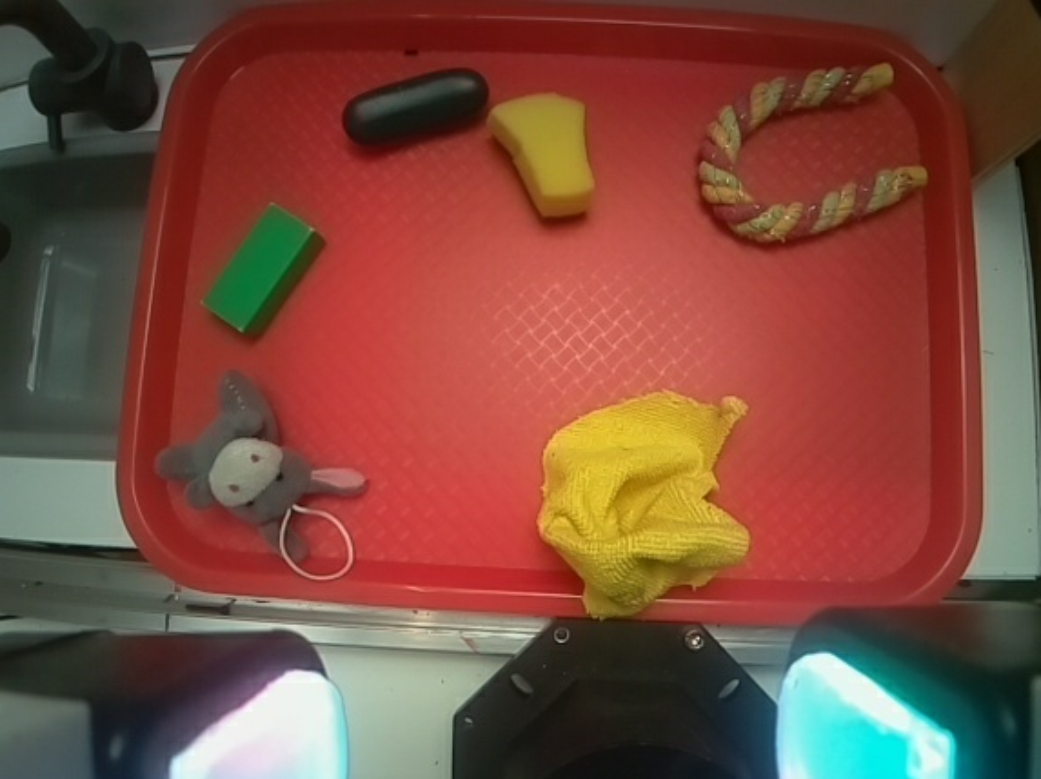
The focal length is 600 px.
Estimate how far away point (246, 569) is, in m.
0.282
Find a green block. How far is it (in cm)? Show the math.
Location: (262, 267)
Edges: (227, 323), (298, 220)
Apparent size = sqrt((298 - 227)^2 + (323 - 220)^2) = 125 px
Real size: about 6.2 cm
Distance = focal length * real size / apparent size = 600 * 6.2 / 125 = 29.8 cm
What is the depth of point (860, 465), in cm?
28.6
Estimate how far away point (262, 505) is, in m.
0.275
